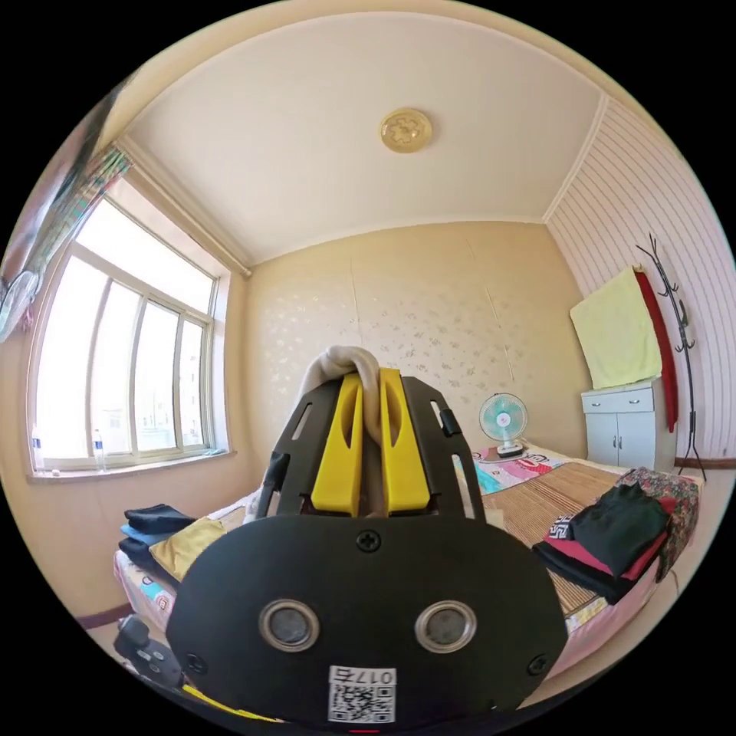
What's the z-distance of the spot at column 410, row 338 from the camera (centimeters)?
About 221.9 cm from the camera.
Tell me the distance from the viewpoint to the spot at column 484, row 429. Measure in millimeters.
Somewhere near 1729 mm.
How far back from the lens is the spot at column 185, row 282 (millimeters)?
Its depth is about 1905 mm.
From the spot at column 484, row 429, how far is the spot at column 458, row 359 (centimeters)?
My estimate is 76.8 cm.
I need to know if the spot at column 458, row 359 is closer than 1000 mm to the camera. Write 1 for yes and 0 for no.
0
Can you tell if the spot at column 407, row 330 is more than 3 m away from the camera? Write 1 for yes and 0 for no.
0
